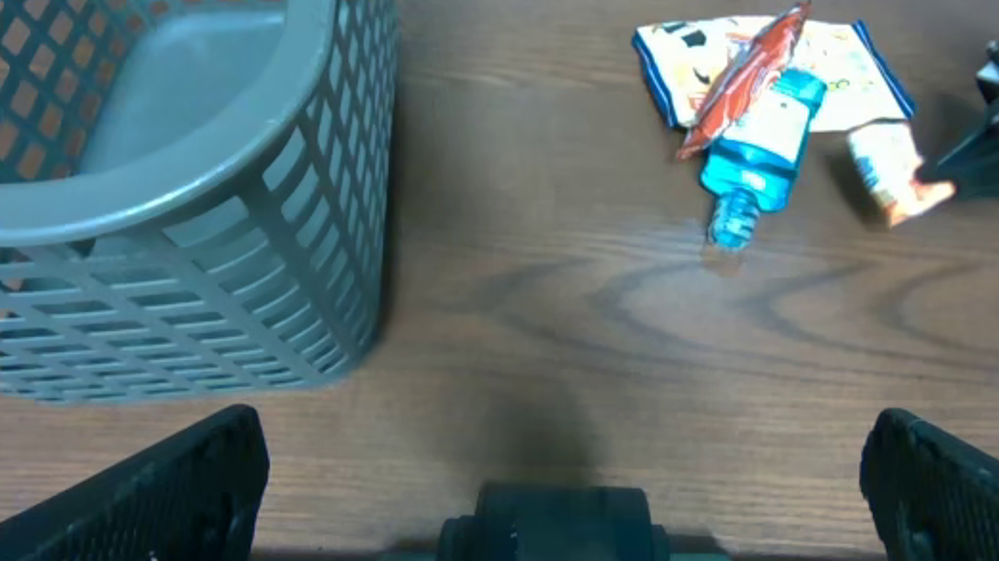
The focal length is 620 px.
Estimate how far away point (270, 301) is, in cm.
26.2
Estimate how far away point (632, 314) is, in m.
0.446
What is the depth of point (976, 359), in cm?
43.4
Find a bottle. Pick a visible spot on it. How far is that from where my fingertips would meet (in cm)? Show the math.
Where the fingertips would meet: pixel (553, 445), depth ~ 9.5 cm
Bottle: pixel (753, 165), depth ~ 47.4 cm
Forward = object depth - fingertip depth = 47.4 - 9.5 = 37.9 cm
Right of the fingertips ~ 14.9 cm
Down from the fingertips ~ -7.9 cm
Straight-line distance = sqrt(forward**2 + right**2 + down**2) = sqrt(37.9**2 + 14.9**2 + (-7.9)**2) = 41.5 cm
